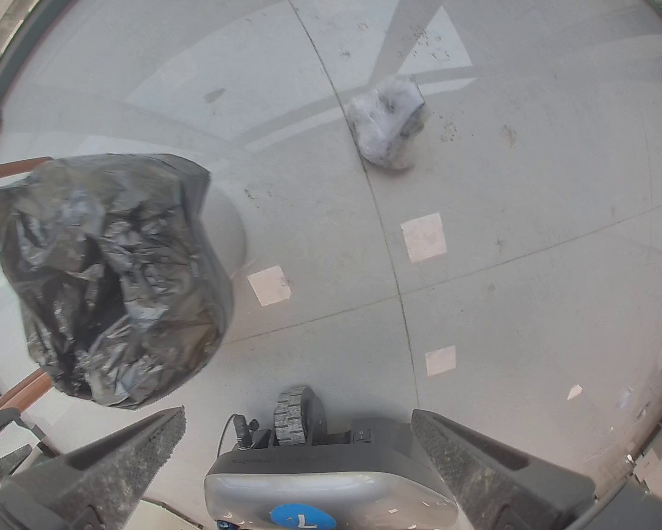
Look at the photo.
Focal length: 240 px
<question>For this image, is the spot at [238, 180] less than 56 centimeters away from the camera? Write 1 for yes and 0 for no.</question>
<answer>1</answer>
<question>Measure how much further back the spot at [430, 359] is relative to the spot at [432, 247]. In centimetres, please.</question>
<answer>6</answer>
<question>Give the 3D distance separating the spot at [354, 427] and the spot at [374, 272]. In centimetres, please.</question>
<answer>30</answer>
